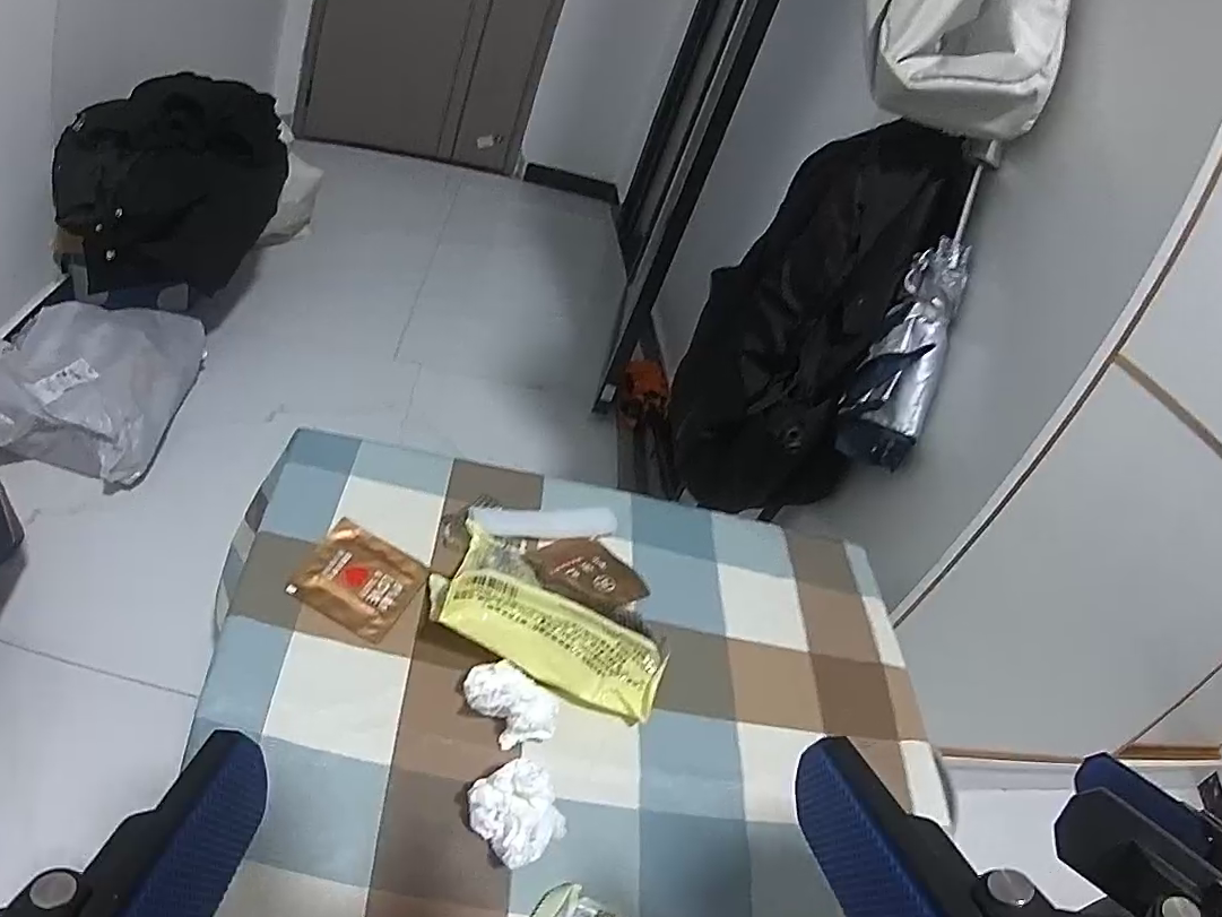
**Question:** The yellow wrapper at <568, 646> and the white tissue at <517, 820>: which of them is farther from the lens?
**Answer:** The yellow wrapper.

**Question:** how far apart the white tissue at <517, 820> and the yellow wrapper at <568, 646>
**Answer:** 3.8 inches.

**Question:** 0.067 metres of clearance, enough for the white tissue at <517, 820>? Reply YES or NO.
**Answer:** YES.

